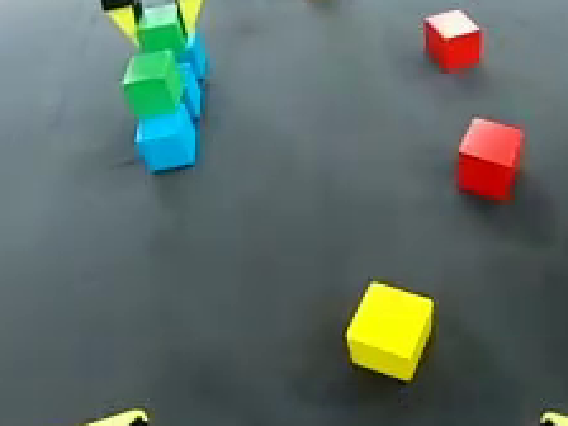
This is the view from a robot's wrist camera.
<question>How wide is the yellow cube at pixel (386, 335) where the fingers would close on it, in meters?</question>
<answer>roughly 0.03 m</answer>
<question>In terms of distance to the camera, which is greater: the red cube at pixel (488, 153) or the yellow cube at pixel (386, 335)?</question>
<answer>the red cube</answer>
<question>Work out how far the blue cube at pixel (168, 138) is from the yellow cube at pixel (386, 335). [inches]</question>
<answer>roughly 7 in</answer>
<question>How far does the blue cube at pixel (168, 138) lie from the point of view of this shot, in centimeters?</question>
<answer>roughly 32 cm</answer>
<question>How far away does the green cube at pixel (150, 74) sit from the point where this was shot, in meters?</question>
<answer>roughly 0.31 m</answer>
